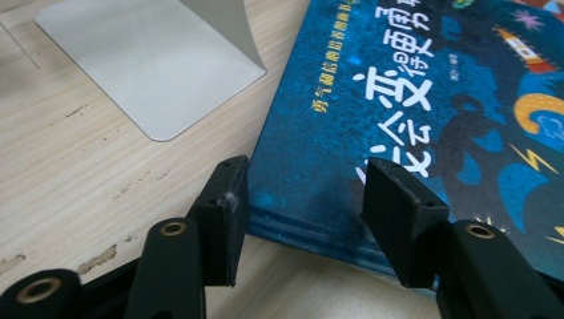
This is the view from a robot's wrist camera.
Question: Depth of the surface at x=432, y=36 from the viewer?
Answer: 204 mm

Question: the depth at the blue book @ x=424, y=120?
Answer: 165 mm

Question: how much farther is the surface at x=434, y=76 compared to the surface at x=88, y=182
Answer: 40 mm

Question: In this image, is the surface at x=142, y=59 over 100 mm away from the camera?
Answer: yes

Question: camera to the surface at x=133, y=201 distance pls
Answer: 142 mm

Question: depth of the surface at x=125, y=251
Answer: 131 mm

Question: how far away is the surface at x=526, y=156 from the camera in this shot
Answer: 158 mm

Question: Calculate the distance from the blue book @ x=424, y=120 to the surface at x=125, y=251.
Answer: 170 mm

